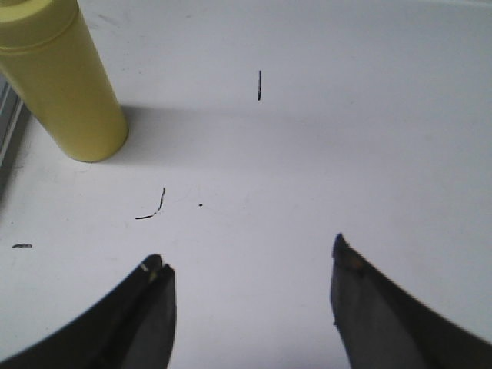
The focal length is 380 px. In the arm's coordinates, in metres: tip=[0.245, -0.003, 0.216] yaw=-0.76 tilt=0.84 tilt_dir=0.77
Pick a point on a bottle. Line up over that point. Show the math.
Bottle: at (64, 81)
Spot straight below the gripper: (243, 336)
Gap right in the image ≈ -0.117 m
Gap up in the image ≈ 0.147 m
Image right, in the arm's axes = (cos(yaw), sin(yaw)) = (cos(-0.76), sin(-0.76)) = (0.725, -0.689)
Image up, in the arm's axes = (-sin(yaw), cos(yaw)) = (0.689, 0.725)
Move = gap right × image right + gap up × image up = -0.117 × (0.725, -0.689) + 0.147 × (0.689, 0.725) = (0.016, 0.187) m
Goal = tip + move = (0.245, -0.003) + (0.016, 0.187) = (0.261, 0.184) m
Distance to move = √(0.016² + 0.187²) = 0.188 m
Already lined up (within 0.02 m)? 0.188 ≥ 0.02, so no
